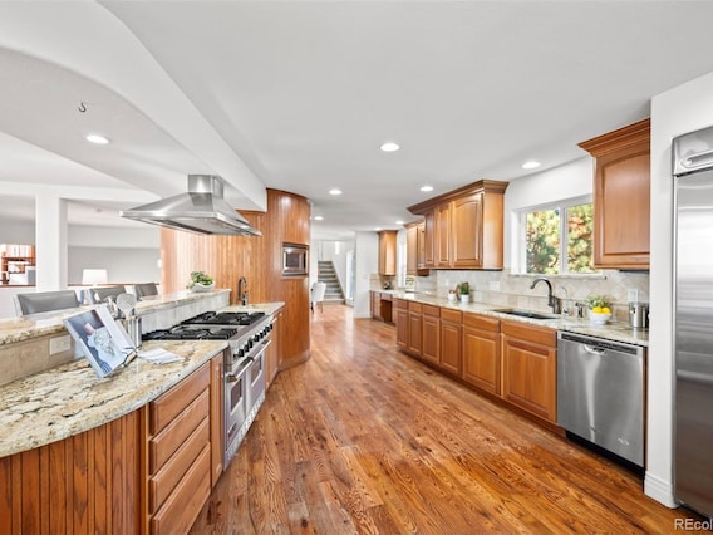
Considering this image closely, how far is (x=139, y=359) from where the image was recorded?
64.1 inches

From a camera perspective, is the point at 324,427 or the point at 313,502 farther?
the point at 324,427

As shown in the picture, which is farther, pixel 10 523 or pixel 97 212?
pixel 97 212

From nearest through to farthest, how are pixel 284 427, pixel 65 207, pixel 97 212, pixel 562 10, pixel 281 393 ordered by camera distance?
pixel 562 10
pixel 284 427
pixel 281 393
pixel 65 207
pixel 97 212

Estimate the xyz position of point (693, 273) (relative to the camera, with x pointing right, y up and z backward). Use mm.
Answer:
(1740, -29, -1727)

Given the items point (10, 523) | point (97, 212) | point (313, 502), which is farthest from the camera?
point (97, 212)

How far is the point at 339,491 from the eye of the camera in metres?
1.96

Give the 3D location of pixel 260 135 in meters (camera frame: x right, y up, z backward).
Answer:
(-0.74, 1.02, -2.54)

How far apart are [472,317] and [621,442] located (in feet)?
5.18

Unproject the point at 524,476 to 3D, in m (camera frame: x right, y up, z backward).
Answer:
(1.06, -1.33, -2.11)

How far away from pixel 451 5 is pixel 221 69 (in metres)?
1.13

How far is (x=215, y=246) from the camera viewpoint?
4.07m

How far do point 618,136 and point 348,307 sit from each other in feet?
31.1

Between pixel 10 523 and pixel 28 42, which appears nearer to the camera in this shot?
pixel 10 523

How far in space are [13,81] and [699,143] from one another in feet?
10.3

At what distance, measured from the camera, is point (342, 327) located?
750 centimetres

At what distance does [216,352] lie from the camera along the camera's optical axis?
1.88 metres

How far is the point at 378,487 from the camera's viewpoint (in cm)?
199

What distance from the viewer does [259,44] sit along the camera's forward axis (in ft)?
4.93

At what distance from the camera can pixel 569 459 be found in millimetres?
2322

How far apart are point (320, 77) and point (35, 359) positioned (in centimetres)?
189

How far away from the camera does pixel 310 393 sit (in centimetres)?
348

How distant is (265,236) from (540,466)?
3588mm
